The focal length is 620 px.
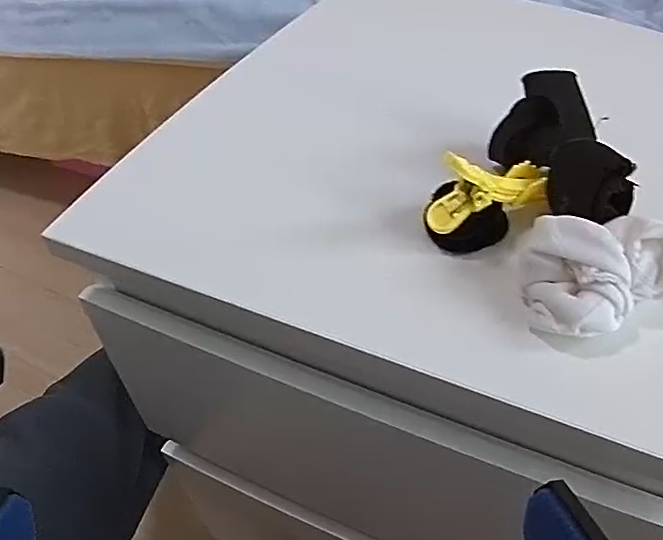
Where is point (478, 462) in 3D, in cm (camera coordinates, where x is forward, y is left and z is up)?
(24.3, -6.3, -7.9)

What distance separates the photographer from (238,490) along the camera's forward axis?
42.3 centimetres

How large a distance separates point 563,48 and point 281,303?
0.970 ft

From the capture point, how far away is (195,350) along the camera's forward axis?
0.297 meters

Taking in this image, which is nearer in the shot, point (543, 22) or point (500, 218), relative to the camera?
point (500, 218)

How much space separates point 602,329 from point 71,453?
0.336 metres

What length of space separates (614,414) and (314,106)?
9.48 inches

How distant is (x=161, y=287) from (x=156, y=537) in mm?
492

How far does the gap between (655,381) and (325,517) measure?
258mm

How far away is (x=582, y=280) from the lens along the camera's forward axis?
21.2cm

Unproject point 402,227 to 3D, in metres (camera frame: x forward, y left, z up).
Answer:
(0.273, -0.032, 0.019)

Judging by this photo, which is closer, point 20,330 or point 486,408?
point 486,408

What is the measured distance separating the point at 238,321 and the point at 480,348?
4.12 inches

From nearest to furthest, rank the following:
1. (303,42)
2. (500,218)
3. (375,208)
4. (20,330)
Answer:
(500,218), (375,208), (303,42), (20,330)

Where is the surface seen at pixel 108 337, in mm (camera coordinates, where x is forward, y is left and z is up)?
(342, 130, -38)

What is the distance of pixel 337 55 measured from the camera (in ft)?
1.317

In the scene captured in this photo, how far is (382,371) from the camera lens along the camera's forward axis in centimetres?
23.6

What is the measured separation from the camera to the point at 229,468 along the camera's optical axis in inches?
15.93

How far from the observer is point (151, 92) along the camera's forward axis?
0.765 metres

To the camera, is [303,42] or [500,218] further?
[303,42]

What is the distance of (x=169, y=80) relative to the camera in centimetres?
73.1

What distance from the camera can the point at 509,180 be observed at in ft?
0.852

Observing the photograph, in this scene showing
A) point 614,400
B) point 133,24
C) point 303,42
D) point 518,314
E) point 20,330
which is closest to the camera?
point 614,400
